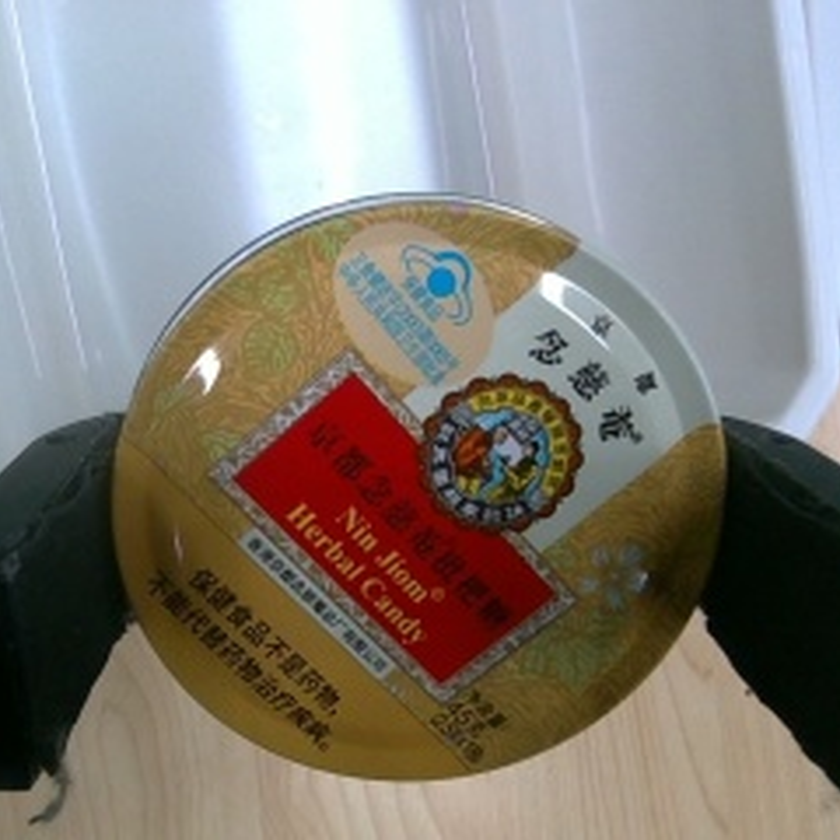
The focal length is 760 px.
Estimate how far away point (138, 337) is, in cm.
24.7
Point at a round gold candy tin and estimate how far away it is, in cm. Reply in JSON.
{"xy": [421, 467], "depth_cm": 8.1}
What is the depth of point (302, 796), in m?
0.266
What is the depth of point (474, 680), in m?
0.087
